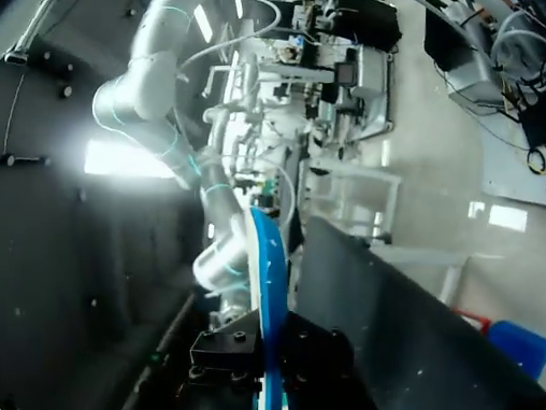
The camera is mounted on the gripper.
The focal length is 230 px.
depth of pixel x=185, y=260
Measure in m. Leave out the unit. 5.30
Estimate depth: pixel x=415, y=323. Measure in m. Leave out the unit. 0.16
If I'm looking through this camera, how far away is pixel x=374, y=324, in m? Leave out the unit. 0.23
Farther one, pixel x=198, y=105 or pixel x=241, y=94? pixel x=198, y=105
camera to pixel x=371, y=75 distance pls
Measure in m. Leave out the unit. 1.48
distance camera pixel x=108, y=164
Measure in m. Leave out the unit. 1.72
